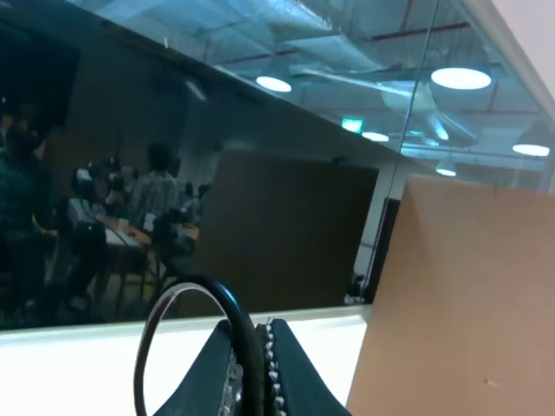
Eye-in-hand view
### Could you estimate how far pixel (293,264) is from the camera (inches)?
Estimated at 33.2 inches.

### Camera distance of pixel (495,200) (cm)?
Close to 83.7 centimeters.

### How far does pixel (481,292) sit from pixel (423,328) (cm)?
About 15.8 centimeters apart.

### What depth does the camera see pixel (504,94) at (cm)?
Depth: 164.0 centimeters.

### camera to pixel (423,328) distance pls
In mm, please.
The depth is 907 millimeters.

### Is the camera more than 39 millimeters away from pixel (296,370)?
yes

